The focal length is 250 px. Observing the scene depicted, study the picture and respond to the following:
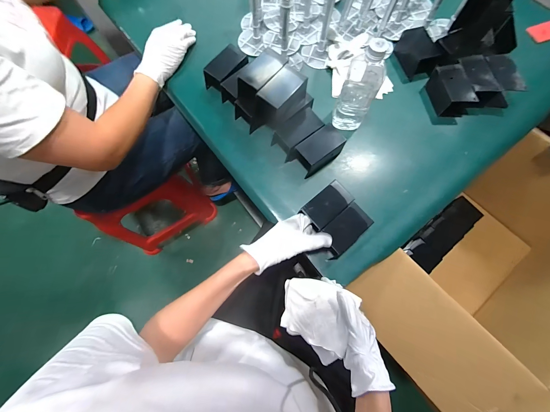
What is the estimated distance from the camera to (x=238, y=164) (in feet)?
1.82

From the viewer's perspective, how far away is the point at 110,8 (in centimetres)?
70.6

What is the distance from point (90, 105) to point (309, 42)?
1.804ft

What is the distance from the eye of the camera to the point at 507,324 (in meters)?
0.72

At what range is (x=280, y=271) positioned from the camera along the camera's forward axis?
105.4cm

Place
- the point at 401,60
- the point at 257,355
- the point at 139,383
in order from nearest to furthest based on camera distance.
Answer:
the point at 139,383 < the point at 257,355 < the point at 401,60

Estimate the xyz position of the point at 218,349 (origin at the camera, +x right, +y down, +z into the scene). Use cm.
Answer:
(-10.9, 28.0, 48.1)

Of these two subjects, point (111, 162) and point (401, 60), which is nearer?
point (111, 162)

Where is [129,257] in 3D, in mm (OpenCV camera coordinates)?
(-708, 249, 1199)

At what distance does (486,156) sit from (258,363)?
67.3 centimetres

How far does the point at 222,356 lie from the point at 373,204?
426mm

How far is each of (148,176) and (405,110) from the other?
0.69 m

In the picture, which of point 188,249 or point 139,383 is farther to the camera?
point 188,249

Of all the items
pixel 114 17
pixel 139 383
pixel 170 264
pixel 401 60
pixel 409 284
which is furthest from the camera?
pixel 170 264

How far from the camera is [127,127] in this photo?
0.51m

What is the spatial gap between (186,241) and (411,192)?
1028mm

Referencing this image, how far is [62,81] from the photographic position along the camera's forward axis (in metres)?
0.48

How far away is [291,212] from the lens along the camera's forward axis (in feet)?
1.72

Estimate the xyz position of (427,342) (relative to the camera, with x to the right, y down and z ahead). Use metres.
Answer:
(0.335, 0.299, 0.542)

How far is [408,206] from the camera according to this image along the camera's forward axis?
1.734 ft

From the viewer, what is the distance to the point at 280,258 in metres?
0.42

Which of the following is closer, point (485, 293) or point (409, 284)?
point (409, 284)

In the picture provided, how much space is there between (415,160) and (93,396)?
2.077ft
